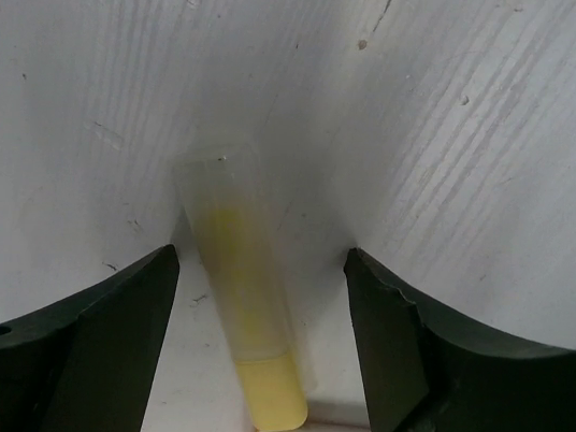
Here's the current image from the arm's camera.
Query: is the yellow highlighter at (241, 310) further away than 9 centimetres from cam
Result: yes
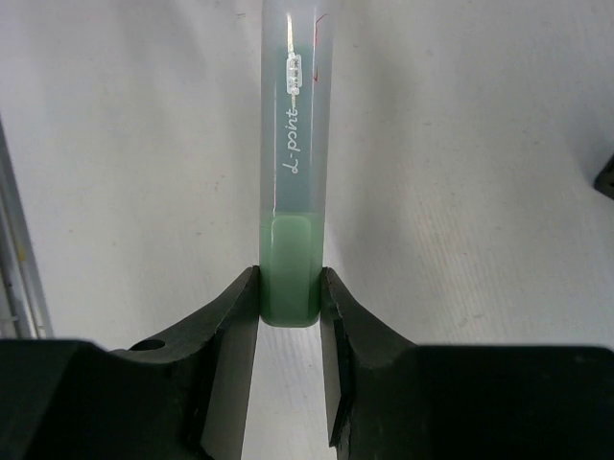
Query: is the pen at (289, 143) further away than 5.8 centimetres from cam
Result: yes
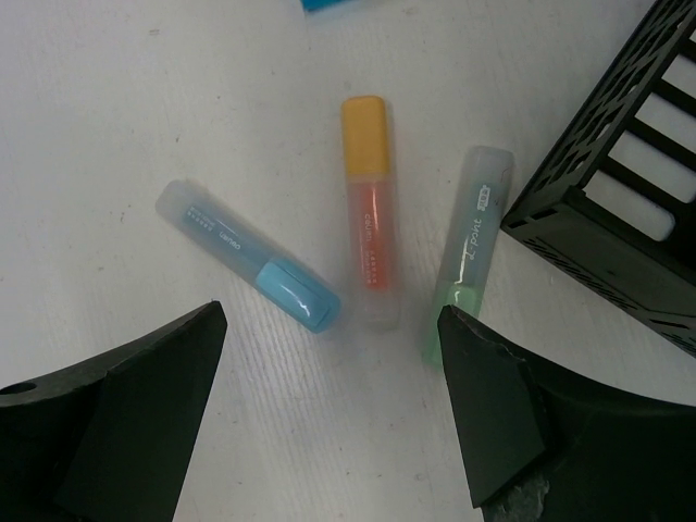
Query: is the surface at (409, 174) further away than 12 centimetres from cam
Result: yes
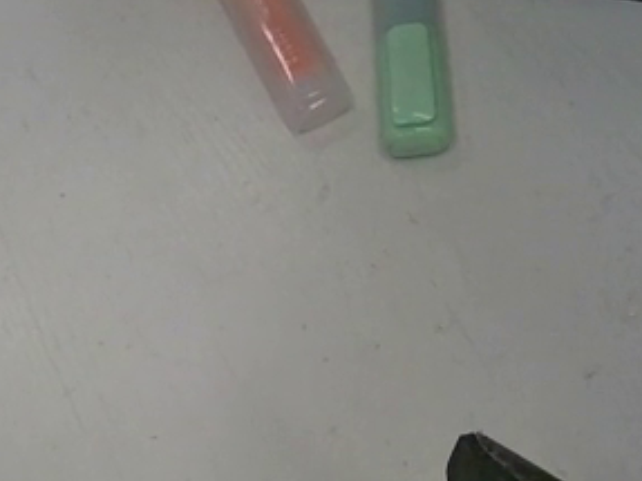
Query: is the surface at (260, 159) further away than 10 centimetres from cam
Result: yes
